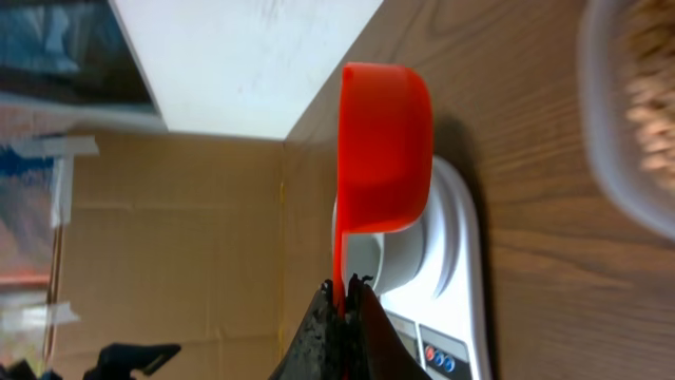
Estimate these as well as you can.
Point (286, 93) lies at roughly 77 cm from the camera.
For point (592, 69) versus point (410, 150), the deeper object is point (592, 69).
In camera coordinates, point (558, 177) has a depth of 22 cm.
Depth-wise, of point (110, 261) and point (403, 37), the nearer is point (403, 37).
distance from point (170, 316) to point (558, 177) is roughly 102 cm
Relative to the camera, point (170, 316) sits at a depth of 95 cm.
